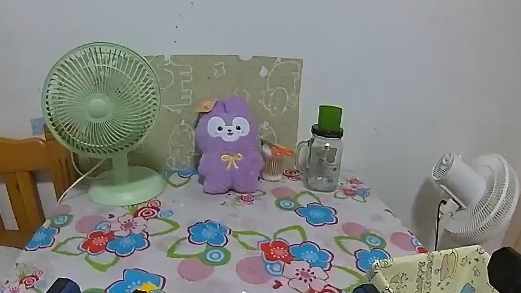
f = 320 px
Moving the purple plush over to the green fan requires a horizontal shift in the frame to the left.
the on-screen vertical direction for getting the green fan to the purple plush is down
